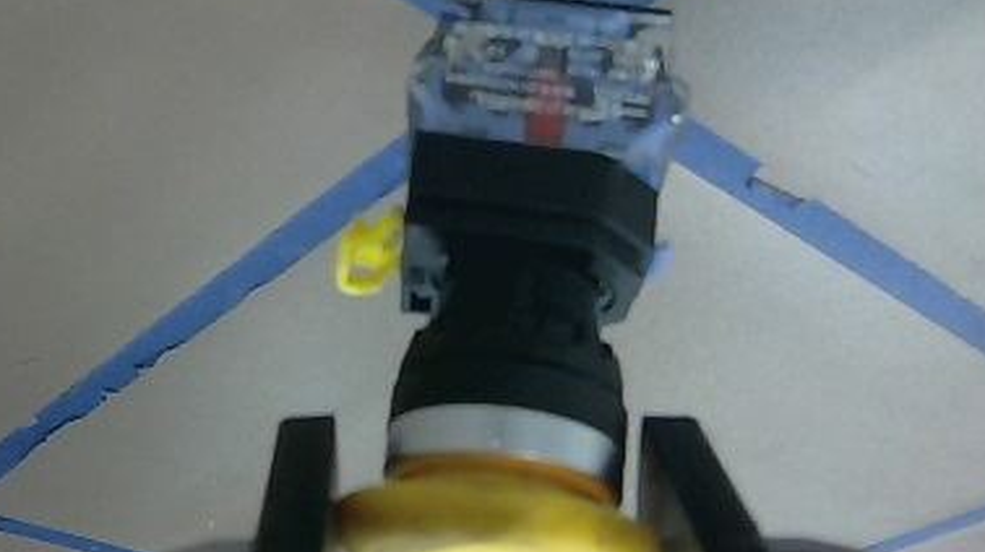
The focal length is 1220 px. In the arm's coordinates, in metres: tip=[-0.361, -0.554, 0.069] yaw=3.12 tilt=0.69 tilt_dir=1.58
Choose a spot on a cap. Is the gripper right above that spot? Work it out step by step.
Cap: pixel (491, 542)
Spot straight below the gripper: (491, 469)
Error right in the picture ~ -0.002 m
Error up in the picture ~ 0.019 m, ignoring height (the point only appears below the landing spot because of the viewpoint)
Picture right, in the arm's axes = (cos(yaw), sin(yaw)) = (cos(3.12), sin(3.12)) = (-1.000, 0.022)
Picture up, in the arm's axes = (-sin(yaw), cos(yaw)) = (-0.022, -1.000)
Move = error right * picture right + error up * picture up = -0.002 * (-1.000, 0.022) + 0.019 * (-0.022, -1.000) = (0.002, -0.019) m
Target = tip + move = (-0.361, -0.554) + (0.002, -0.019) = (-0.359, -0.573) m
Distance to move = sqrt(0.002**2 + (-0.019)**2) = 0.019 m
Lined up (within 0.02 m)? 0.019 < 0.02, so yes
